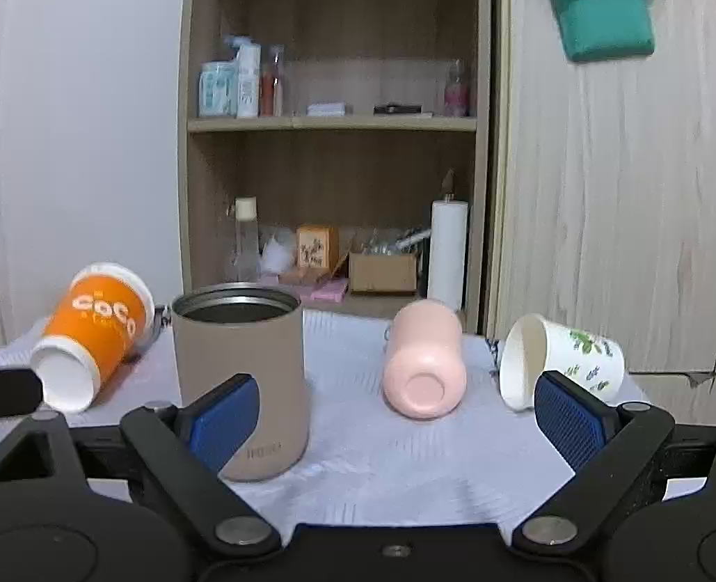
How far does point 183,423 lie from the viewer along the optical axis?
0.105 meters

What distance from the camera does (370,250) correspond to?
95.9 cm

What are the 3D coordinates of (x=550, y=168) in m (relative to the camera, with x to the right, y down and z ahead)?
(0.261, -0.167, 0.664)

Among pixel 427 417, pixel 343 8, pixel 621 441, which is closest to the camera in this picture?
pixel 621 441

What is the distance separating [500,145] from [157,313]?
48.6cm

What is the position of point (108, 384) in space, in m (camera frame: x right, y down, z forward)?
(-0.214, 0.081, 0.404)

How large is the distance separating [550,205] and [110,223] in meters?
1.101

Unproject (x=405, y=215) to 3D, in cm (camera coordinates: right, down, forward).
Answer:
(9.6, -15.3, 105.0)

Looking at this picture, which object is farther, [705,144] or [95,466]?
[705,144]

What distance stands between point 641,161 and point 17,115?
155.0cm

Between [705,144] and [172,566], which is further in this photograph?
[705,144]

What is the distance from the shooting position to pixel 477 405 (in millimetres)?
388

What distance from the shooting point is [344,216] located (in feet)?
3.511

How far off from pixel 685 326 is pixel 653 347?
0.204 feet

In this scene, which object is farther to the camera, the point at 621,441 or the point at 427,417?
the point at 427,417

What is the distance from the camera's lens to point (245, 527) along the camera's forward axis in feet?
0.195

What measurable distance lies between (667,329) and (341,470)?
61.8 centimetres

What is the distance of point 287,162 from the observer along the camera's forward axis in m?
1.052

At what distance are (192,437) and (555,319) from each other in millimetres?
694

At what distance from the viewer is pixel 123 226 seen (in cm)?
126.7

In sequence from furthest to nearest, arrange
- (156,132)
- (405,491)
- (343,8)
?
(156,132) → (343,8) → (405,491)

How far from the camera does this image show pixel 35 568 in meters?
0.046

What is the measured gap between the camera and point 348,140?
1.025 m
